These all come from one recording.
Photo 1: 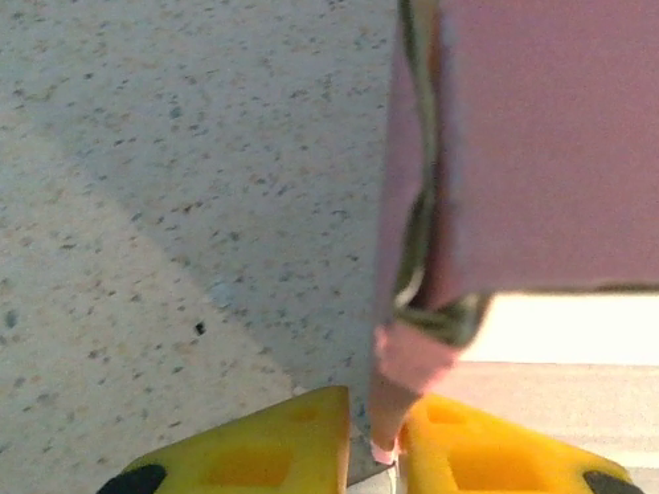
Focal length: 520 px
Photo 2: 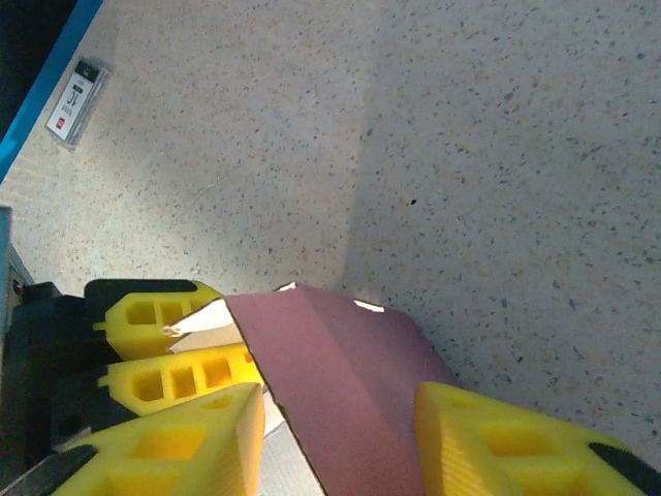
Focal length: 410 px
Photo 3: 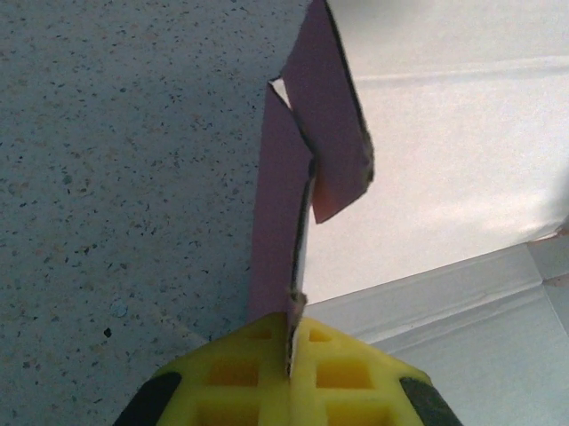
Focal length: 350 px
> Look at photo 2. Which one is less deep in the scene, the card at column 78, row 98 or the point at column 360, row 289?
The point at column 360, row 289.
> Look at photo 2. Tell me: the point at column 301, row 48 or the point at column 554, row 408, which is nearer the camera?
The point at column 554, row 408.
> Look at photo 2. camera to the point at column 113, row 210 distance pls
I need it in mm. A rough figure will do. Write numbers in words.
Three hundred seventy-five millimetres.
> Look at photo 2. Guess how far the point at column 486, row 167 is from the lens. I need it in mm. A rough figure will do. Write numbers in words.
Two hundred twenty-nine millimetres.
